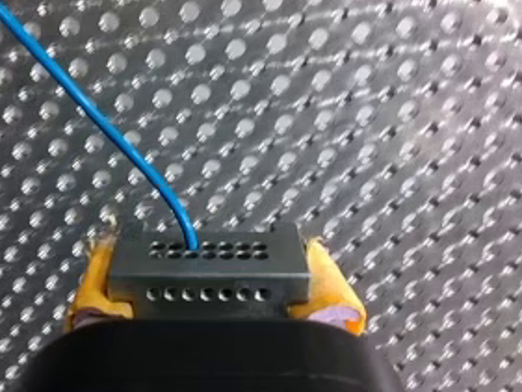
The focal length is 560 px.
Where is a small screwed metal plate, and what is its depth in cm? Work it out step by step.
Pixel: (236, 279)
Endpoints: (110, 271), (307, 271)
Span in the image = 307 - 110 = 197 px
True span ≈ 4.1 cm
Depth = focal length × true span / span in the image = 560 × 4.1 / 197 = 11.7 cm
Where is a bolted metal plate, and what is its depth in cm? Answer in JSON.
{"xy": [346, 84], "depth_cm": 27.3}
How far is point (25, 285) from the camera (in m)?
0.330
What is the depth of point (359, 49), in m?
0.268
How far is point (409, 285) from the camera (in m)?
0.307
